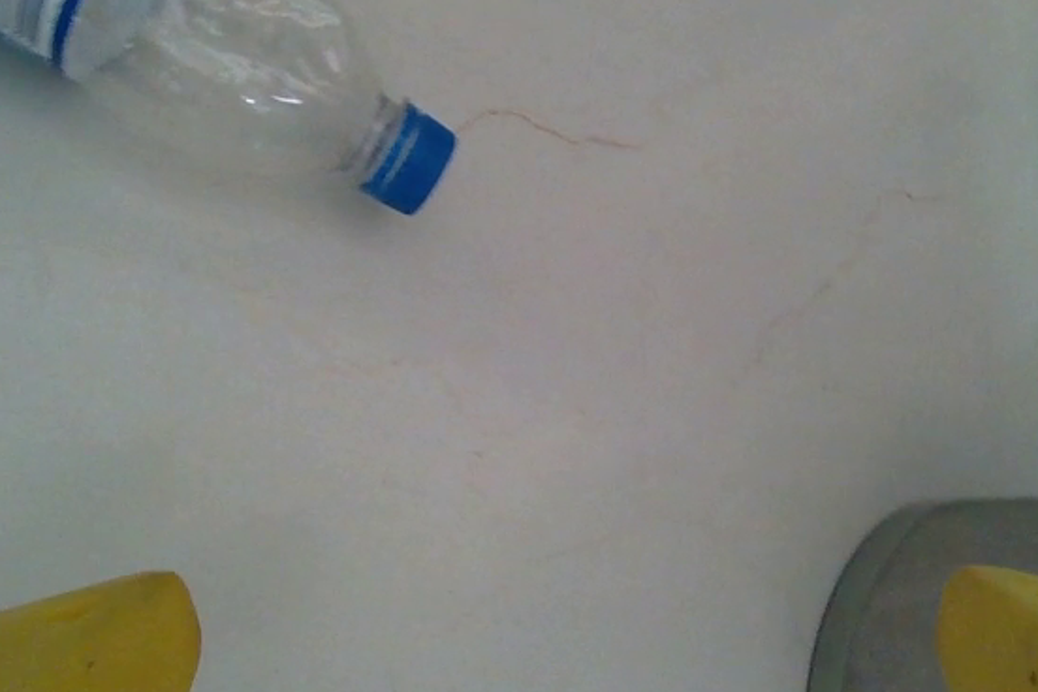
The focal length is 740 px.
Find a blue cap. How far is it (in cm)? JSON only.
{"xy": [410, 170], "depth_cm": 21.6}
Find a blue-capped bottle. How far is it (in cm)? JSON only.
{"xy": [160, 4], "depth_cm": 18.0}
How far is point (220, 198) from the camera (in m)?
0.226
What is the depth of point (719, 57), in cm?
35.3
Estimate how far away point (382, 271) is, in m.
0.249
